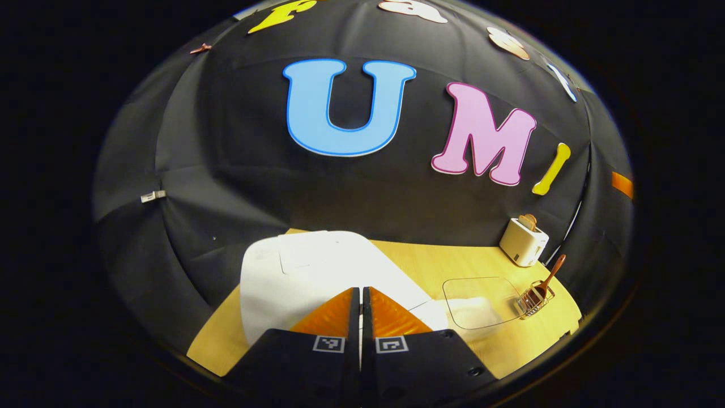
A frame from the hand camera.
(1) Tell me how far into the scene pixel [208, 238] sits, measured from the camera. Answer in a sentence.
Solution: Along the camera's viewing axis, pixel [208, 238] is 0.507 m out.
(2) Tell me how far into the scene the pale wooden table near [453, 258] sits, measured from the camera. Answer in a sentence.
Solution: Along the camera's viewing axis, the pale wooden table near [453, 258] is 0.582 m out.
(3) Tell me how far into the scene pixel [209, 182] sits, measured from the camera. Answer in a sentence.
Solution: Along the camera's viewing axis, pixel [209, 182] is 0.469 m out.
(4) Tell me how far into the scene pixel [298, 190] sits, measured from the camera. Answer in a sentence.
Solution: Along the camera's viewing axis, pixel [298, 190] is 0.528 m out.
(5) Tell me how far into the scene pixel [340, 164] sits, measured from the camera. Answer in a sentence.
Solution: Along the camera's viewing axis, pixel [340, 164] is 0.472 m out.
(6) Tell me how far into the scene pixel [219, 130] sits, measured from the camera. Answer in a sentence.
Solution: Along the camera's viewing axis, pixel [219, 130] is 0.388 m out.
